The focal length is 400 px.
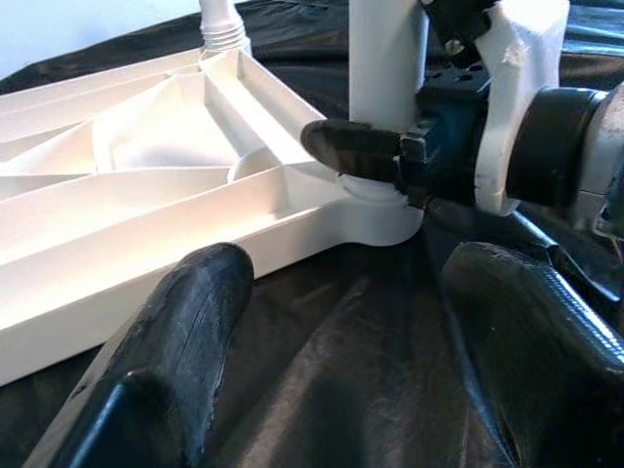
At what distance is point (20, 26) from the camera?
0.533 metres

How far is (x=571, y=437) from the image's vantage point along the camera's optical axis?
2.38 inches

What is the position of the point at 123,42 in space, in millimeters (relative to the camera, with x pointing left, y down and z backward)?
(292, -289, -599)

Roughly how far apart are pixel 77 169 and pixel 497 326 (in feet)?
1.039

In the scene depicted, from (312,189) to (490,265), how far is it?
16.1cm

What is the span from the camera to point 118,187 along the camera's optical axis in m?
0.257

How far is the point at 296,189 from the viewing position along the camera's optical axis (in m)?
0.244

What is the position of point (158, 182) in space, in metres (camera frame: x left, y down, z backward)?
(0.103, -0.033, -0.258)

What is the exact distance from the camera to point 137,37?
1.999 feet

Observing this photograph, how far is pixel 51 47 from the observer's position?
565 millimetres

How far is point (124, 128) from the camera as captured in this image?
13.94 inches

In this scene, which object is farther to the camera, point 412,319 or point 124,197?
point 124,197

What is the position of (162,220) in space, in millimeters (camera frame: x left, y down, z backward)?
(84, -7, -217)

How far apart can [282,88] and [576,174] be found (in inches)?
9.38

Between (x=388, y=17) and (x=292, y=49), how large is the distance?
33.7 centimetres

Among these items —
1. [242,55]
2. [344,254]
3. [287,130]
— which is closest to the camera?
[344,254]

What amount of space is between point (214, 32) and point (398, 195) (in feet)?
1.056

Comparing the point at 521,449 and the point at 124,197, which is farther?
the point at 124,197

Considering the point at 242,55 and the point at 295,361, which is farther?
the point at 242,55

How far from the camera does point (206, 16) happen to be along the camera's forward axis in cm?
41.7

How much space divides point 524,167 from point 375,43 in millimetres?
83

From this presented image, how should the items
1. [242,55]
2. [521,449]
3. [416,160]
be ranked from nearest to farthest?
1. [521,449]
2. [416,160]
3. [242,55]

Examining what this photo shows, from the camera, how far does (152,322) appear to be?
6.3cm
